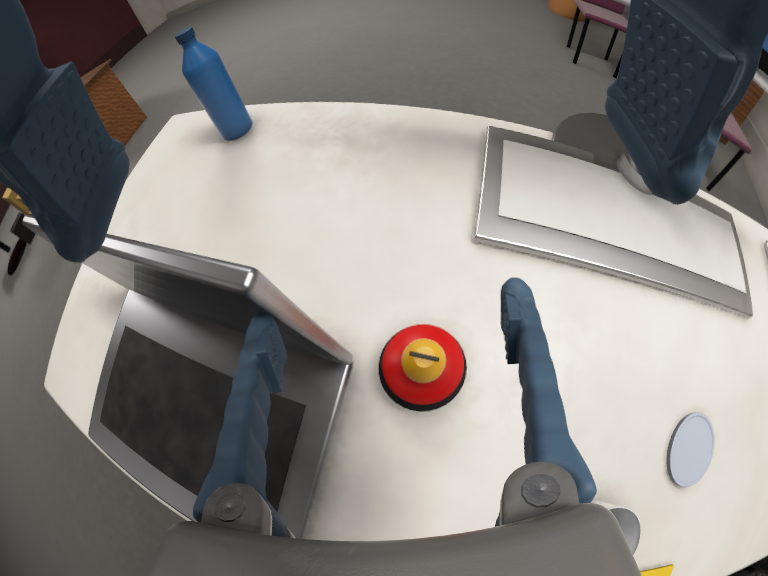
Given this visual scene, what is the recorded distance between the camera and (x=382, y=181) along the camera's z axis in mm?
474

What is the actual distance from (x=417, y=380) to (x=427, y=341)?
0.039 metres

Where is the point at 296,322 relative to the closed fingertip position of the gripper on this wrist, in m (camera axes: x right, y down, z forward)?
(-0.057, 0.003, 0.018)

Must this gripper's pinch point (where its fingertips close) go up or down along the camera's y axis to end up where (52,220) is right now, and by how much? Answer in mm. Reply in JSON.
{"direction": "up", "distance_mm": 33}

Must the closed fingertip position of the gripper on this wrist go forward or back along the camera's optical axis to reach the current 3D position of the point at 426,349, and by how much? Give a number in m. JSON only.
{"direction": "forward", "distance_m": 0.113}

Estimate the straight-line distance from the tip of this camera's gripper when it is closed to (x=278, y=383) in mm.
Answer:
68

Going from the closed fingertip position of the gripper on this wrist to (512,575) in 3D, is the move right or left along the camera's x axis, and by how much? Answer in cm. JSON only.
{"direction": "right", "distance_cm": 1.8}

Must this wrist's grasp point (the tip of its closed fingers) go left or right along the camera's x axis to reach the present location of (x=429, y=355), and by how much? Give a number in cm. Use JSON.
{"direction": "right", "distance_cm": 3.9}

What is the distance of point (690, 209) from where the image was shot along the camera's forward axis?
384mm

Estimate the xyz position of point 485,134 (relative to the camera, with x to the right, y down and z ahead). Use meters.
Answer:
(0.179, -0.270, 0.496)

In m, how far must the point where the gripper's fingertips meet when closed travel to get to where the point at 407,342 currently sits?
0.161

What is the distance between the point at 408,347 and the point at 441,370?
0.130 ft

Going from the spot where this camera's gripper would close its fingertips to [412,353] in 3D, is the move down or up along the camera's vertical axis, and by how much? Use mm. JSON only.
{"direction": "down", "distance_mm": 41}

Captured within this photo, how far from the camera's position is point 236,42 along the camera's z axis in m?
2.325

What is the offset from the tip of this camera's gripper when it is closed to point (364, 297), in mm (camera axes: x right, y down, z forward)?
(-27, -6, 232)

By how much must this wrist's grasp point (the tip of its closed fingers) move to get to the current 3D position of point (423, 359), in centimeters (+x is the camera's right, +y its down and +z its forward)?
(3.4, 4.7, 11.0)

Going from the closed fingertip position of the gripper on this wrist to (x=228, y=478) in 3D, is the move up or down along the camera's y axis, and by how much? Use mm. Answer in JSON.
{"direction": "down", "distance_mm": 37}

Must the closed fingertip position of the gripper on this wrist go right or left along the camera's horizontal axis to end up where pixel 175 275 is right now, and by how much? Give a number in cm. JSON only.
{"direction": "left", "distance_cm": 11.7}

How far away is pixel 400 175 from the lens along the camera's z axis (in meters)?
0.476

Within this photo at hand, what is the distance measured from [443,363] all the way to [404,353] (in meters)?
0.040
